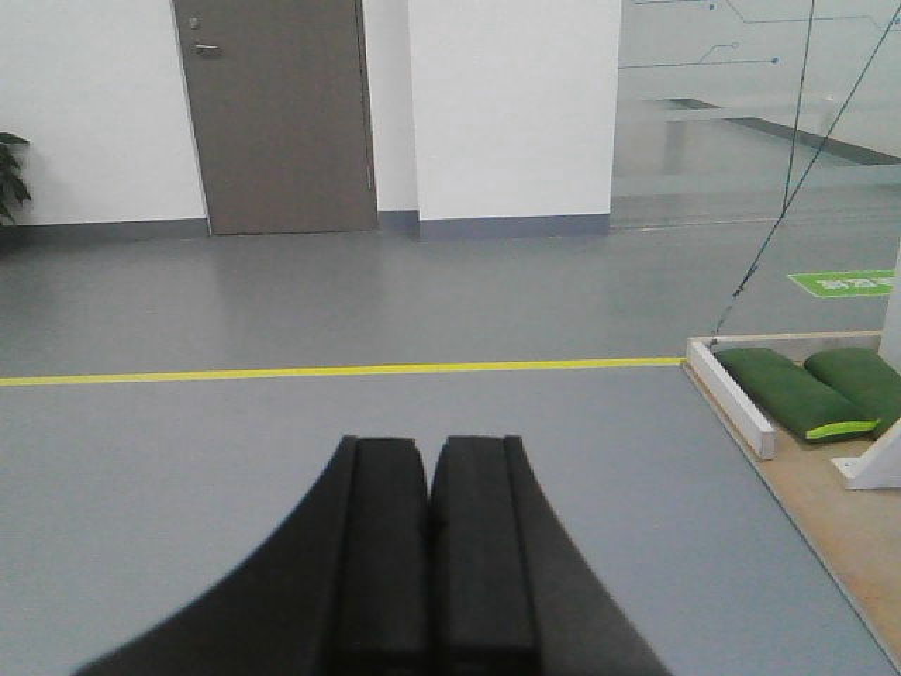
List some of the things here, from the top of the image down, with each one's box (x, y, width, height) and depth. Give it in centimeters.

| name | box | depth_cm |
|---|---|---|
| gray door | [173, 0, 203, 234] | 352.6 |
| green sandbag | [715, 348, 163, 96] | 170.3 |
| green sandbag | [804, 348, 97, 89] | 182.4 |
| brown wooden board | [746, 427, 155, 239] | 138.5 |

